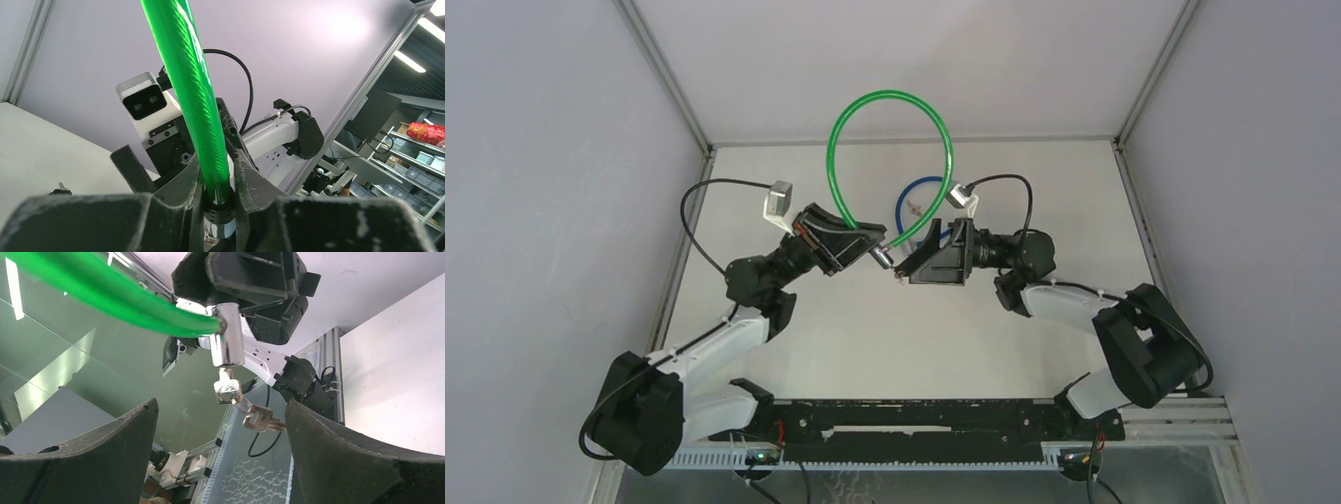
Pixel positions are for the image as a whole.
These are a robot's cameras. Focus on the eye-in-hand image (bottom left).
With 1.6 inches more along my pointing direction, would I still be short of the silver lock barrel at (228, 339)?
Options: Yes | No
Answer: No
Would the tool's pointing direction hit within 0.7 inches of the key at (227, 390)?
Options: Yes | No
Answer: Yes
Please tell me the depth of the key at (227, 390) as seen from the camera.
Options: 6 inches | 4 inches
Answer: 6 inches
